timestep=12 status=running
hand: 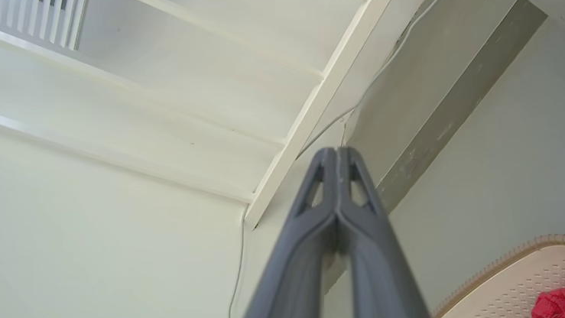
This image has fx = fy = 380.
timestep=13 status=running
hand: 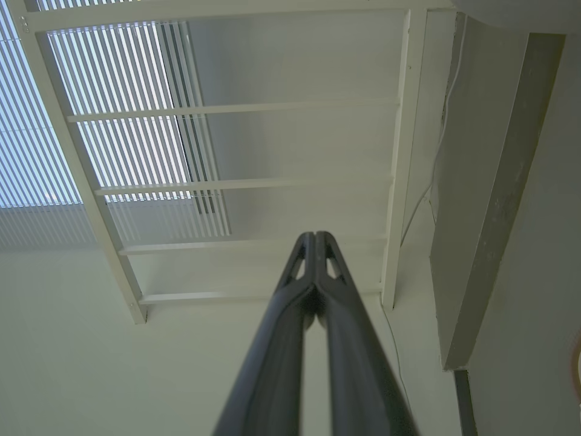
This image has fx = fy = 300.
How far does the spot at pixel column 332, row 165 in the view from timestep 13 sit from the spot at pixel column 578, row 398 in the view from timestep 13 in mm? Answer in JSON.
{"result_mm": 824}

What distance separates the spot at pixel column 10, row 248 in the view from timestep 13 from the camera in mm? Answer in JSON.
{"result_mm": 1210}

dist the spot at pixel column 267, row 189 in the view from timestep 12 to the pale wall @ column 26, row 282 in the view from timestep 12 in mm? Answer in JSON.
{"result_mm": 553}

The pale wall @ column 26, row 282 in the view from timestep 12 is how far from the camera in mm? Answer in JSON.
{"result_mm": 867}

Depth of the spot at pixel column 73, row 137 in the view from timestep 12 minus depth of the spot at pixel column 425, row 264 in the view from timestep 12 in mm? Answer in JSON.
{"result_mm": 226}

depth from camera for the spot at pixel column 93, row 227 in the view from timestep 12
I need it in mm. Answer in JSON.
{"result_mm": 921}

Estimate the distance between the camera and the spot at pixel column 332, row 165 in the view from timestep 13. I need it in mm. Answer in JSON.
{"result_mm": 1022}

